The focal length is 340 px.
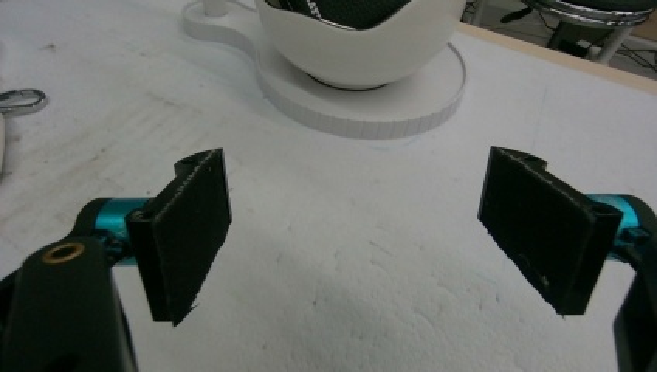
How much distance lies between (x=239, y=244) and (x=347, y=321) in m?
0.065

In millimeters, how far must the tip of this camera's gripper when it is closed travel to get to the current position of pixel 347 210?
74

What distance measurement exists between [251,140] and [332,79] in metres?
0.065

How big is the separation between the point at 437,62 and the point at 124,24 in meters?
0.282

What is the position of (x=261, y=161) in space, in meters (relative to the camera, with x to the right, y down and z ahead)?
(-0.041, -0.014, 0.205)

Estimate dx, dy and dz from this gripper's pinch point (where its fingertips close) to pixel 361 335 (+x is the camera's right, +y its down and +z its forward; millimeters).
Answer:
(6, 58, 32)

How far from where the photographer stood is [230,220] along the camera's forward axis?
111 mm

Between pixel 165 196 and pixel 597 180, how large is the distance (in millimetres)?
250

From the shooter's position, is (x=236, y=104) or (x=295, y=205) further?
(x=236, y=104)

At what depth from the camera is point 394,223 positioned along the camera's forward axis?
182 mm

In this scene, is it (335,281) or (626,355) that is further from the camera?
(335,281)

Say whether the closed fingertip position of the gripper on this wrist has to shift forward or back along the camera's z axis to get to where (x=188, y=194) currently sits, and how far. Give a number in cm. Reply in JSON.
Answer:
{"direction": "back", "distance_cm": 3.0}

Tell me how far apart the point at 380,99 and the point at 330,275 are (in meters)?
0.129

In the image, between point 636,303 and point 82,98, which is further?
point 82,98

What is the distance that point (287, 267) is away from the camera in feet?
0.532

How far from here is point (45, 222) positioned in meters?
0.170

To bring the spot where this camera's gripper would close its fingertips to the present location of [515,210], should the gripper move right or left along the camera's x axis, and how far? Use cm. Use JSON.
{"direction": "right", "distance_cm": 4.3}

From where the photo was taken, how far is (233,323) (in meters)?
0.144

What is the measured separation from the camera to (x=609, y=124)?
0.252m

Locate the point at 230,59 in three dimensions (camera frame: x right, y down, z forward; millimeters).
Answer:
(-81, -104, 278)

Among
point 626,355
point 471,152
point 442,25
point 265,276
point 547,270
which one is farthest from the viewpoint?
point 471,152

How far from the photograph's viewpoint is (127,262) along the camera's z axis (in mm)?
76

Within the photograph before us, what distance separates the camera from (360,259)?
0.167 meters

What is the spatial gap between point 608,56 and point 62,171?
1.906 metres

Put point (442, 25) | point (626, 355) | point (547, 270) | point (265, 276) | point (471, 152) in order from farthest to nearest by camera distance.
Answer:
1. point (471, 152)
2. point (442, 25)
3. point (265, 276)
4. point (547, 270)
5. point (626, 355)

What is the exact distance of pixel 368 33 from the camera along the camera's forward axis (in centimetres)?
17.7

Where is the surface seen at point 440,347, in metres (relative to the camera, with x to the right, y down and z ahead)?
(0.048, 0.069, 0.143)
